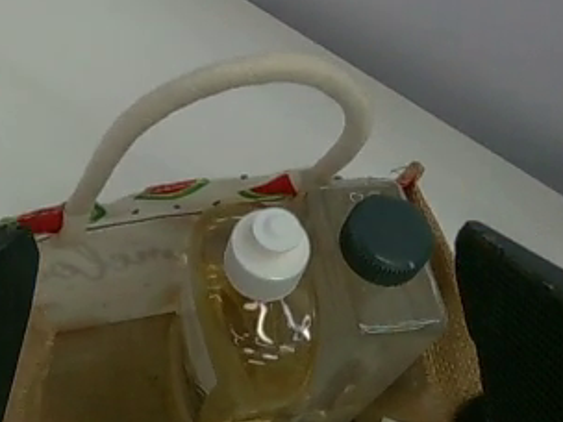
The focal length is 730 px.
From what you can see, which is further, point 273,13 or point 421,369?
point 273,13

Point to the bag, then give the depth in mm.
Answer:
(86,398), 399 mm

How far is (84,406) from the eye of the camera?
0.397 meters

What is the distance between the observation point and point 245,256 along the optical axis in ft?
0.902

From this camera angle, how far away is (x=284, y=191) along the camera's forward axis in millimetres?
334

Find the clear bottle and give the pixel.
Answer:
(386, 245)

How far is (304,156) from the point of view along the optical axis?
1.752 feet

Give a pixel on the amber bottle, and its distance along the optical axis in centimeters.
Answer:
(265, 315), 29.4 centimeters

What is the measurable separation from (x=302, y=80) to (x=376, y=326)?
0.353ft

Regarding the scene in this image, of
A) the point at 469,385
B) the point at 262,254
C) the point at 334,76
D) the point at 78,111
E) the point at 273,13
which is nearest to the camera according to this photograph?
the point at 334,76

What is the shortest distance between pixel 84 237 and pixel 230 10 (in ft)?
1.121

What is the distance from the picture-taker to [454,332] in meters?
0.327

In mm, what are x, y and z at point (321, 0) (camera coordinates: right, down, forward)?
(34, -179, 608)

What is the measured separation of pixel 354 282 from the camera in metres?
0.296

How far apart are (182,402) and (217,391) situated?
80 millimetres

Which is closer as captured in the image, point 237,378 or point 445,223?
point 237,378

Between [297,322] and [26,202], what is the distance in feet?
0.789

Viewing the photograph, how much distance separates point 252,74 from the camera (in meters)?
0.226

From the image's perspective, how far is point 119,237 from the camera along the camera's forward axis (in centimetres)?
32.2

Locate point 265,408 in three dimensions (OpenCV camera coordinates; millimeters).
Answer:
(-7, 82, 310)
